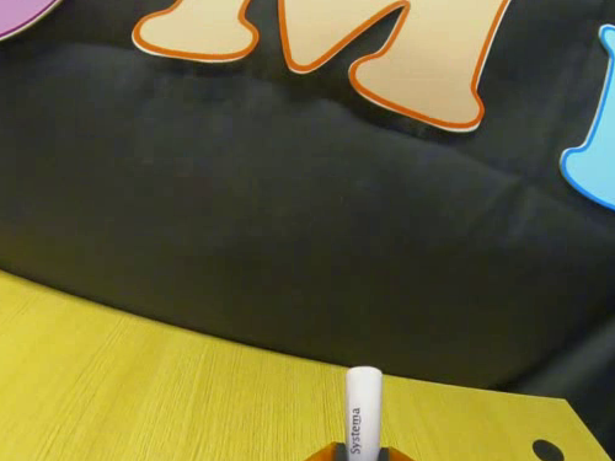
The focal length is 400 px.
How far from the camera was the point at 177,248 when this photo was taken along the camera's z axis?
40.6 centimetres

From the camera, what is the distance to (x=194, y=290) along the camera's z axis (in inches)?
16.89

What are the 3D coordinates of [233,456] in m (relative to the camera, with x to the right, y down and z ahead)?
(-0.076, 0.226, 0.297)

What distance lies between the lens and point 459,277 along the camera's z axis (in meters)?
0.439

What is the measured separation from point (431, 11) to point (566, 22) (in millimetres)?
171

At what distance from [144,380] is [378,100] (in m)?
0.392

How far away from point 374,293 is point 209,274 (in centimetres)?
18.8

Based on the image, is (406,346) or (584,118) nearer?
(584,118)

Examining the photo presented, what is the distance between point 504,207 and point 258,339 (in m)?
0.343

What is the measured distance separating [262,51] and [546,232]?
395 millimetres

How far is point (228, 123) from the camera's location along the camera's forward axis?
356 mm

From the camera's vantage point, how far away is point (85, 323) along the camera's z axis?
1.337 ft

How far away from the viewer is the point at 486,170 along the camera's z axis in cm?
38.6

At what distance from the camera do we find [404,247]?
16.50 inches

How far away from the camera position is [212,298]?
0.434 metres

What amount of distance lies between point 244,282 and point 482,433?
1.229ft

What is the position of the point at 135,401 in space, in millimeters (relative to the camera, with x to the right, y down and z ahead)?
(-176, 178, 326)

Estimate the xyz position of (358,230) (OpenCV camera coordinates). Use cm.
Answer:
(5.3, 0.0, 40.8)

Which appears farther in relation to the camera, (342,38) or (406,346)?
(406,346)

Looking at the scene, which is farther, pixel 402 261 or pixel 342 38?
pixel 402 261

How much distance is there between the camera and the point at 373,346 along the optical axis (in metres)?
0.476
